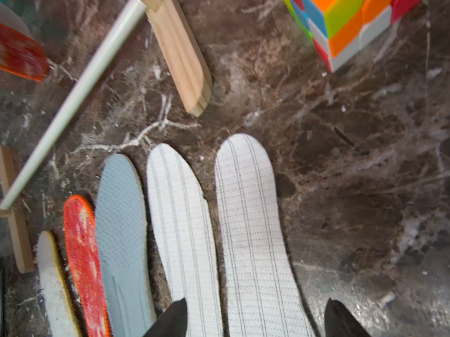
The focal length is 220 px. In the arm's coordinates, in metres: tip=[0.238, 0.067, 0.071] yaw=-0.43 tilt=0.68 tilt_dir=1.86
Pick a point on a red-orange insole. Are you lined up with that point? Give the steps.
Red-orange insole: at (79, 219)
Going straight down, the gripper lands at: (297, 267)
Error right in the image ≈ -0.279 m
Error up in the image ≈ 0.016 m
Image right, in the arm's axes = (cos(yaw), sin(yaw)) = (cos(-0.43), sin(-0.43)) = (0.909, -0.417)
Image up, in the arm's axes = (-sin(yaw), cos(yaw)) = (0.417, 0.909)
Move = error right × image right + error up × image up = -0.279 × (0.909, -0.417) + 0.016 × (0.417, 0.909) = (-0.247, 0.131) m
New position = tip + move = (0.238, 0.067) + (-0.247, 0.131) = (-0.009, 0.198) m
Distance to move = √((-0.247)² + 0.131²) = 0.280 m
Lined up (within 0.02 m)? 0.280 ≥ 0.02, so no
